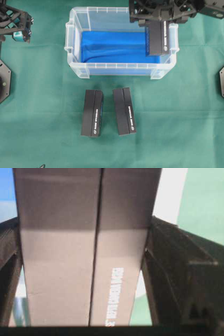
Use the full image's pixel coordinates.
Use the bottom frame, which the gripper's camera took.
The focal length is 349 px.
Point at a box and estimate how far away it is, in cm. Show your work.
Pixel: (85, 186)
Endpoints: (16, 202), (153, 202)
Size in pixels = 153 − 16 = 137 px
Actual size ≈ 4.9 cm
Depth = focal length × actual size ÷ size in pixels = 349 × 4.9 ÷ 137 = 12.5 cm
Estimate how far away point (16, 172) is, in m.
0.112
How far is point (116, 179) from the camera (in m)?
0.118
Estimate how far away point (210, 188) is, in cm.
43.0
